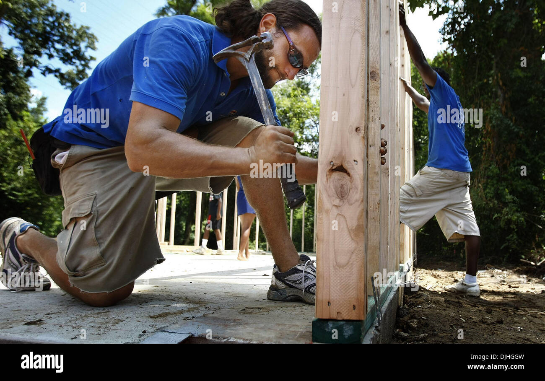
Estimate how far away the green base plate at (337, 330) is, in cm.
116.9
